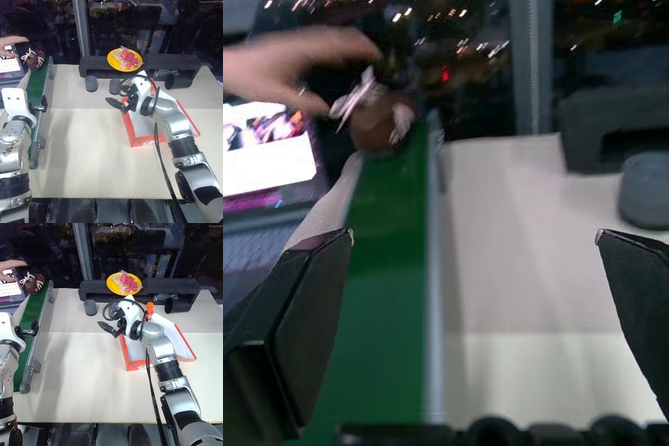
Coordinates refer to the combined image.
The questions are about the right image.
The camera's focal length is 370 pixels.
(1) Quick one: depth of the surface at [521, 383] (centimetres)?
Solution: 25 centimetres
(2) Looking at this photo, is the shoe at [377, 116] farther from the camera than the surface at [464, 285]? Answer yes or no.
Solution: Yes
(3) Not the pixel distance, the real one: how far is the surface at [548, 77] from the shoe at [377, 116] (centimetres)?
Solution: 46 centimetres
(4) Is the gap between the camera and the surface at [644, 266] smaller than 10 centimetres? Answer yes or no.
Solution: Yes
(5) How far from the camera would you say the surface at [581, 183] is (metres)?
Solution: 0.44 metres
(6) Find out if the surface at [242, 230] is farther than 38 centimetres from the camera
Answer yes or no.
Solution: Yes
